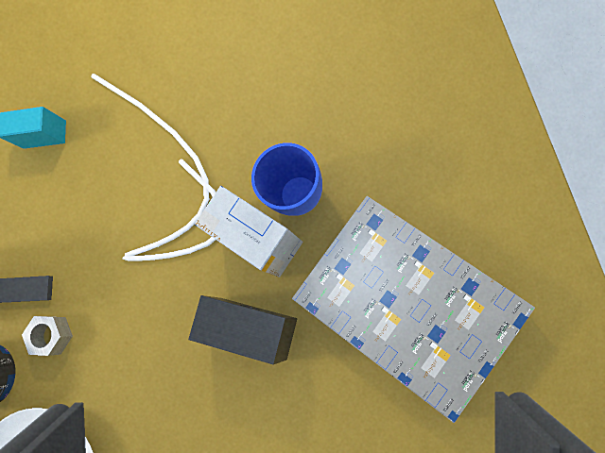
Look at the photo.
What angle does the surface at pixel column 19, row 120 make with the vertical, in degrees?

90

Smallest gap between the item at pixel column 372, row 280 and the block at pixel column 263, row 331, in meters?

0.014

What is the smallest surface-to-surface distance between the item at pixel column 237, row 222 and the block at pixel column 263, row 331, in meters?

0.034

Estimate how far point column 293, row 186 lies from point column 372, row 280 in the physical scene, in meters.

0.129

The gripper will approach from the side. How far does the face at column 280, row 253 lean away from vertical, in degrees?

0

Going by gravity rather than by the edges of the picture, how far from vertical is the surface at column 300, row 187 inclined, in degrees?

90

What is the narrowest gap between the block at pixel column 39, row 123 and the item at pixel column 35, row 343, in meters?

0.195

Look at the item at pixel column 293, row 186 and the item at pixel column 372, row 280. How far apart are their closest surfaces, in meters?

0.034

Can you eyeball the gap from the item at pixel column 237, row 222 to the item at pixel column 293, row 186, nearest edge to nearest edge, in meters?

0.008

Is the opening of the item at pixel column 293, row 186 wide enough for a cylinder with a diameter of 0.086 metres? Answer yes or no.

No.

